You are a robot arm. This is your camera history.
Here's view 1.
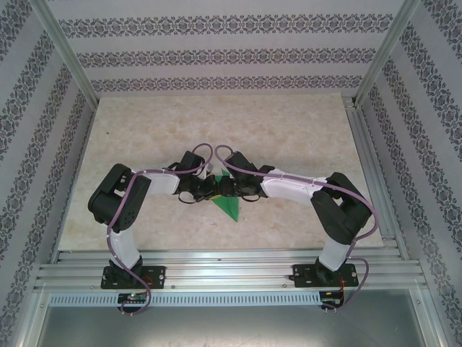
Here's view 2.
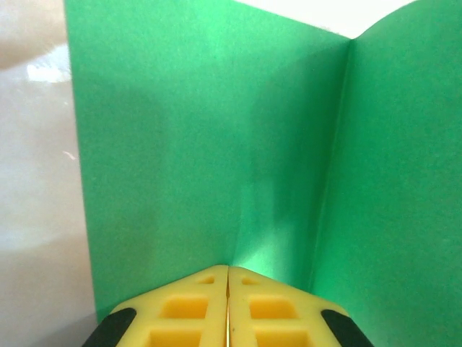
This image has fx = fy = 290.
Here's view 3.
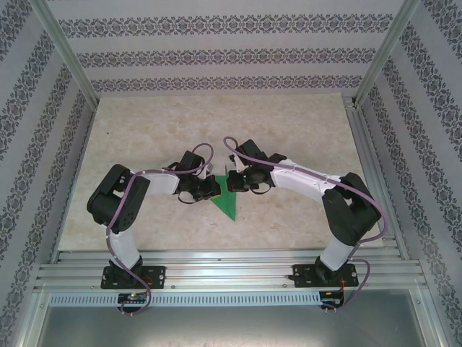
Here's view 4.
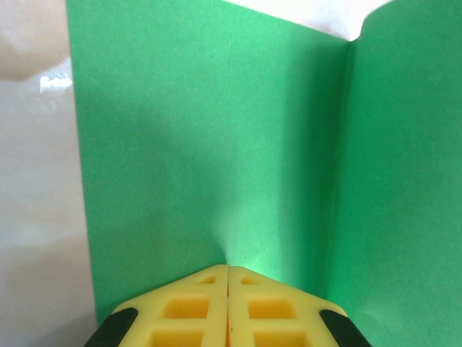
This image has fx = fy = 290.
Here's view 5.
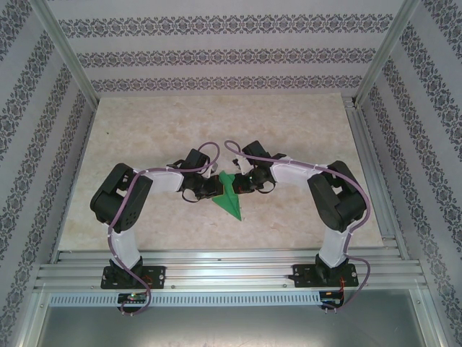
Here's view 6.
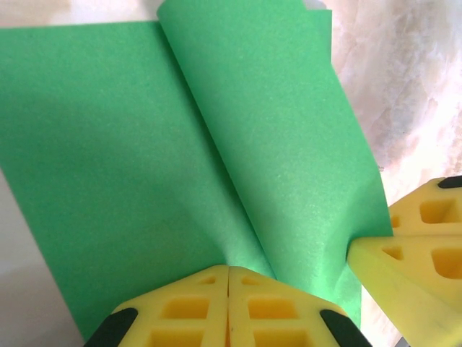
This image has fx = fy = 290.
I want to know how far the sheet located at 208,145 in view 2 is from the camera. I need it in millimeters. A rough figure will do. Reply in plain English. The sheet located at 208,145 in view 2 sits about 69 mm away.
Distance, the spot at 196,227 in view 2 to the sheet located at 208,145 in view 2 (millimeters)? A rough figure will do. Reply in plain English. They're about 22 mm apart.
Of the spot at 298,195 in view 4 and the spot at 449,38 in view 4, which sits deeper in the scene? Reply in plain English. The spot at 298,195 in view 4 is farther.
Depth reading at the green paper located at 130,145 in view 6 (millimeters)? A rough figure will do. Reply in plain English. Around 63 mm.
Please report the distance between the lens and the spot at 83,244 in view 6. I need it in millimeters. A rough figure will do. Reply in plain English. Estimated at 62 mm.
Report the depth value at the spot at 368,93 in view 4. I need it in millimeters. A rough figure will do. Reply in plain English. 81 mm or so.
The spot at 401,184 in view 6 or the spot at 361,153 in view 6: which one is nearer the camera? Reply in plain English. Should be the spot at 361,153 in view 6.
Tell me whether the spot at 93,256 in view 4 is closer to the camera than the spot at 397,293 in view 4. Yes
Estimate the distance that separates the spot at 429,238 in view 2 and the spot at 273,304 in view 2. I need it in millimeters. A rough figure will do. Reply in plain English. 39 mm or so.
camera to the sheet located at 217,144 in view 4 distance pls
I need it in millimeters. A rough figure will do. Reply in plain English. The depth is 70 mm.
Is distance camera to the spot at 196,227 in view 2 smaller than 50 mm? No
